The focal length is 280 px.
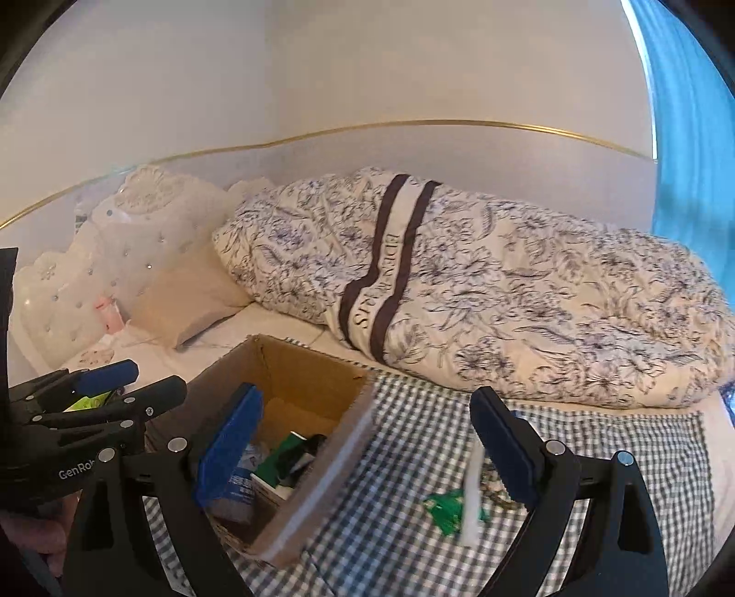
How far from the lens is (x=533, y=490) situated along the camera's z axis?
0.202 ft

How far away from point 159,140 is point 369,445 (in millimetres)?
1430

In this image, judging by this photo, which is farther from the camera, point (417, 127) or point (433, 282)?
point (417, 127)

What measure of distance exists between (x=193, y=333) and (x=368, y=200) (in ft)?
2.038

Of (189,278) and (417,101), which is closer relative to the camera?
(189,278)

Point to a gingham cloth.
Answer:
(597, 441)

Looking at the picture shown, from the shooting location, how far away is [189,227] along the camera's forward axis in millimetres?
1033

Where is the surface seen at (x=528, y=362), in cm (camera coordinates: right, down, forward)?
(28.8, 9.6, 44.1)

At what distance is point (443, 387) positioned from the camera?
514 mm

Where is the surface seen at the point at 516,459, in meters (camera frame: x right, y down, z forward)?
(0.049, 0.050, 0.075)

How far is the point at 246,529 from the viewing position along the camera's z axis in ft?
0.876

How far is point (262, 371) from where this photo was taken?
1.519 ft

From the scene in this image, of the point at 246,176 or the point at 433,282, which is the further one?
the point at 246,176

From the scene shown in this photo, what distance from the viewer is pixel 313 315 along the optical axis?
67.6 cm

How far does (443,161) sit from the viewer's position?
1.057m

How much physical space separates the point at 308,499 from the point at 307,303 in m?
0.478

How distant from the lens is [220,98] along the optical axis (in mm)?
1047

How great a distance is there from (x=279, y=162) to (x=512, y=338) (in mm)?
1521
